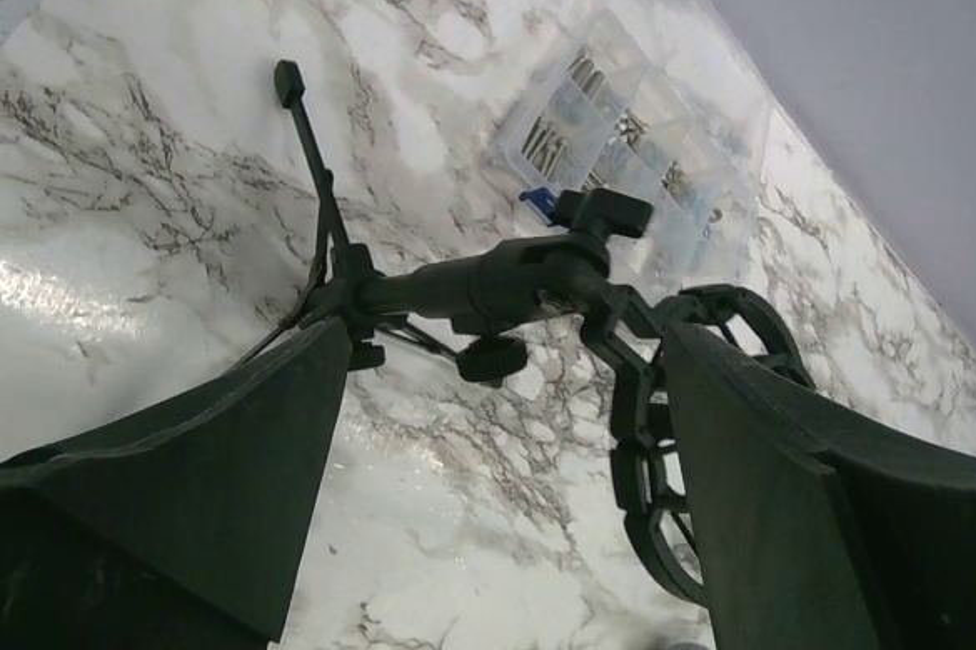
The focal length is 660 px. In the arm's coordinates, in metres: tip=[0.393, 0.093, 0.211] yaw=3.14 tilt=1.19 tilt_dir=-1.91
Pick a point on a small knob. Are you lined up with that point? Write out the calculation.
Small knob: at (488, 359)
Where the gripper would land, going straight down: (256, 364)
Offset right in the picture ≈ 0.020 m
Offset up in the picture ≈ -0.002 m
Picture right, in the arm's axes = (cos(yaw), sin(yaw)) = (cos(3.14), sin(3.14)) = (-1.000, 0.002)
Picture up, in the arm's axes = (-sin(yaw), cos(yaw)) = (-0.002, -1.000)
Move = offset right · picture right + offset up · picture up = 0.020 · (-1.000, 0.002) + (-0.002) · (-0.002, -1.000) = (-0.020, 0.002) m
Target = tip + move = (0.393, 0.093) + (-0.020, 0.002) = (0.373, 0.095) m
Distance to move = √((-0.020)² + 0.002²) = 0.02010 m
Lined up (within 0.02 m)? 0.02010 ≥ 0.02, so no
